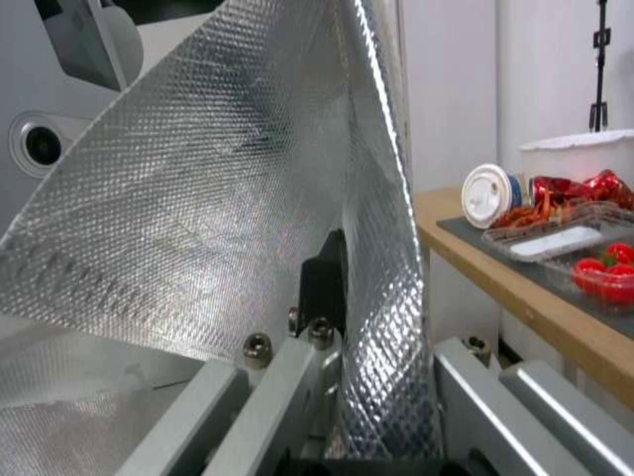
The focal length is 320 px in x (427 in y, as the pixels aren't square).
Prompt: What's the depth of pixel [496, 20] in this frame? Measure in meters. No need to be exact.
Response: 1.28

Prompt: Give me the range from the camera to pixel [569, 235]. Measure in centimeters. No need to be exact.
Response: 44

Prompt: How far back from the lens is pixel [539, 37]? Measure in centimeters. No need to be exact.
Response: 110

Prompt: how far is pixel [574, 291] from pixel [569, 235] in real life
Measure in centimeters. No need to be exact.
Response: 14

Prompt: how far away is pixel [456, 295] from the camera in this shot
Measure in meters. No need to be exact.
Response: 1.46

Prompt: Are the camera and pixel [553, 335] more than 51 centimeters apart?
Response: No

